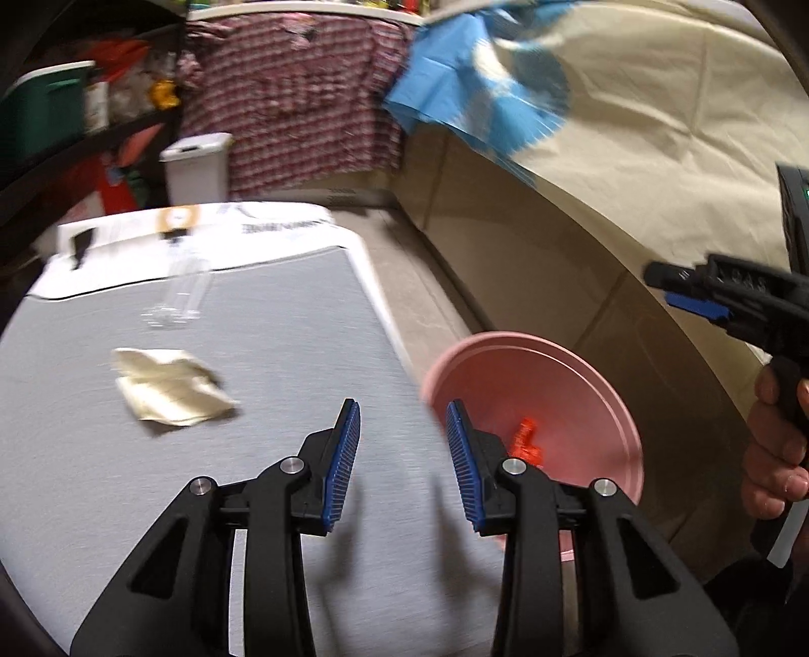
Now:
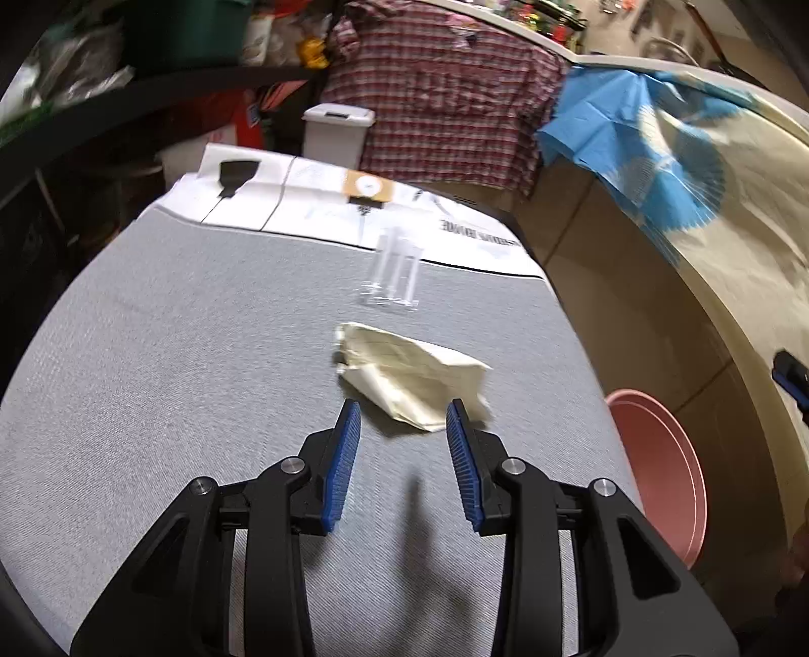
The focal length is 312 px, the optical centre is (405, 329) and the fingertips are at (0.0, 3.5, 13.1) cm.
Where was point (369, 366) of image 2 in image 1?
[123, 381]
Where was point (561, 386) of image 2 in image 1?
[332, 355]
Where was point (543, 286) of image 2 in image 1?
[340, 255]
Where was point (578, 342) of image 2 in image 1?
[379, 301]
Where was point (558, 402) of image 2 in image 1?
[324, 372]
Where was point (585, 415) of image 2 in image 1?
[357, 380]
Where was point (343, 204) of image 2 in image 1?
[156, 243]
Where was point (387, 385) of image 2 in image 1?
[140, 389]
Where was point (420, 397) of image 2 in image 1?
[178, 397]
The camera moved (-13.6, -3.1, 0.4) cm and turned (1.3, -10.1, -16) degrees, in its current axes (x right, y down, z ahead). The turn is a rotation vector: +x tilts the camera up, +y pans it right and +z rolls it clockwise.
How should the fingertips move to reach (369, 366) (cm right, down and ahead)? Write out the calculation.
Same point in image 1: (123, 381)
Lens distortion: too large to triangulate
Estimated depth: about 16.4 cm
Right of the camera = (x - centre x) * depth / focal length = (369 - 405) * 16.4 / 312 = -1.9 cm
Down from the camera = (y - centre y) * depth / focal length = (366 - 329) * 16.4 / 312 = 1.9 cm
From the fingertips = (right, down, depth) - fingertips = (-1.9, 1.9, 16.4) - (0.0, 3.5, 13.1) = (-1.9, -1.6, 3.3) cm
Between the fingers? no
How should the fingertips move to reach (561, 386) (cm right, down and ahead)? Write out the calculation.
Same point in image 1: (332, 355)
Lens distortion: too large to triangulate
Estimated depth: about 21.6 cm
Right of the camera: about 12.0 cm
Down from the camera: about 4.4 cm
From the fingertips = (right, down, depth) - fingertips = (12.0, 4.4, 21.6) - (0.0, 3.5, 13.1) = (12.0, 0.9, 8.5) cm
Between the fingers? no
